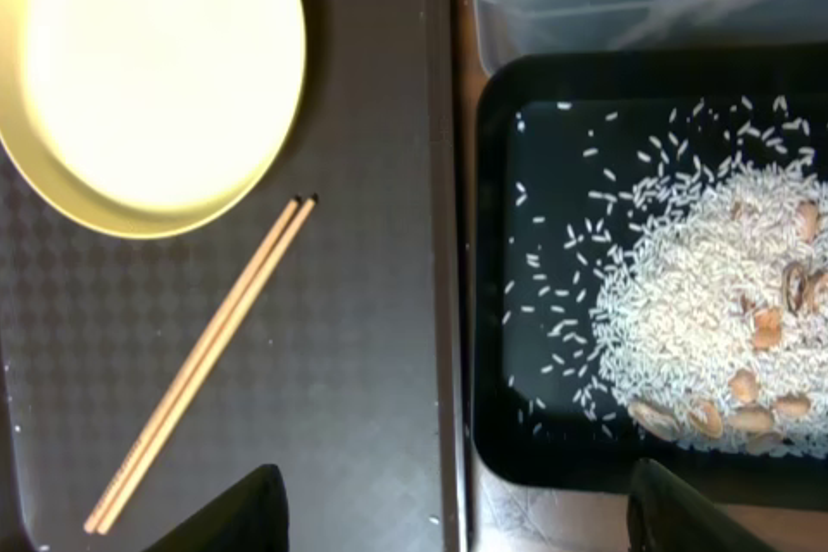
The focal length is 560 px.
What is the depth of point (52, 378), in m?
0.335
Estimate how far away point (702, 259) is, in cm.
26.0
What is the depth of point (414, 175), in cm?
28.1
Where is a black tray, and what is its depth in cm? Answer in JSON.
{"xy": [552, 449], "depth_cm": 28.2}
